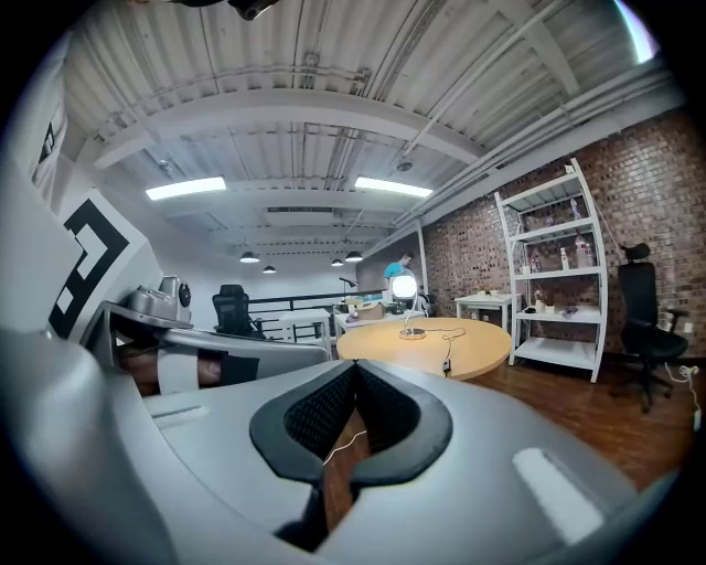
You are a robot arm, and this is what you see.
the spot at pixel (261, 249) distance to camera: 4.93m
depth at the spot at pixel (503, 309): 1.59m
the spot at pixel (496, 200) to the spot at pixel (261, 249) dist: 5.78m
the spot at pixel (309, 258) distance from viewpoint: 5.26m
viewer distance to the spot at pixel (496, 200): 1.47m
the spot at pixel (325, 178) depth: 2.64m
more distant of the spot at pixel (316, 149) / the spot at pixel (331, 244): the spot at pixel (331, 244)
